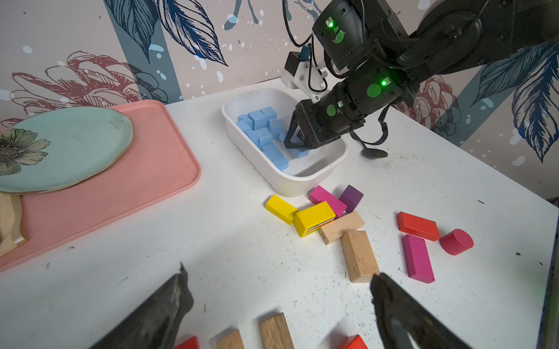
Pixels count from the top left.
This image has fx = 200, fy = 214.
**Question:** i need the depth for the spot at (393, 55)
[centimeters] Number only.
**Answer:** 20.9

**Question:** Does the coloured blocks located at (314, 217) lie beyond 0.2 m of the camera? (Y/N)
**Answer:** Y

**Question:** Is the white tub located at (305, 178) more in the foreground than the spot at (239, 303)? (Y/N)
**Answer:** N

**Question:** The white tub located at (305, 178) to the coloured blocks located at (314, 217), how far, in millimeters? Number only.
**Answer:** 58

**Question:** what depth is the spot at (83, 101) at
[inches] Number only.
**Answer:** 15.6

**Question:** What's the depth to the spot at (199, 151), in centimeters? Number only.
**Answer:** 39.0

